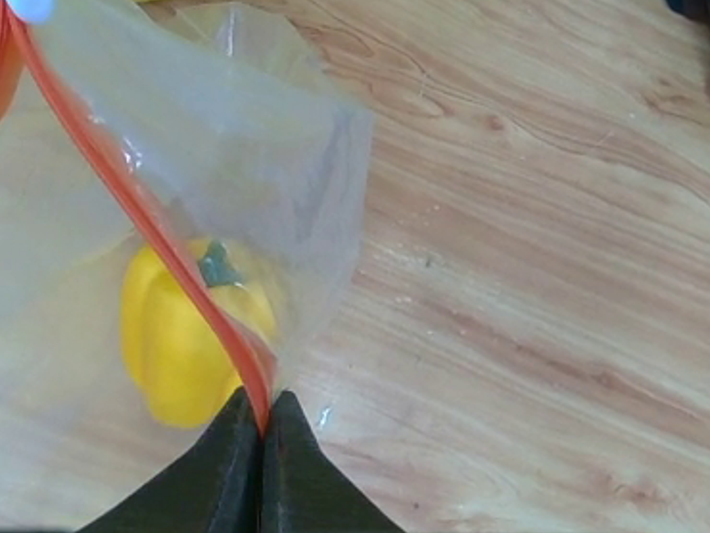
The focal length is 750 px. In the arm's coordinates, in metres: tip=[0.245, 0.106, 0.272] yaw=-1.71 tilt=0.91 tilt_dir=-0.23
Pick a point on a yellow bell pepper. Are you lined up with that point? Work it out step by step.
Yellow bell pepper: pixel (177, 363)
Going straight down, the gripper lands at: (229, 367)
Offset right in the picture ≈ -0.025 m
Offset up in the picture ≈ 0.004 m
Picture right, in the arm's axes = (cos(yaw), sin(yaw)) = (cos(-1.71), sin(-1.71)) = (-0.139, -0.990)
Picture up, in the arm's axes = (-sin(yaw), cos(yaw)) = (0.990, -0.139)
Move = offset right × picture right + offset up × picture up = -0.025 × (-0.139, -0.990) + 0.004 × (0.990, -0.139) = (0.007, 0.024) m
New position = tip + move = (0.245, 0.106) + (0.007, 0.024) = (0.252, 0.130) m
Distance to move = √(0.007² + 0.024²) = 0.025 m
Lined up (within 0.02 m)? 0.025 ≥ 0.02, so no
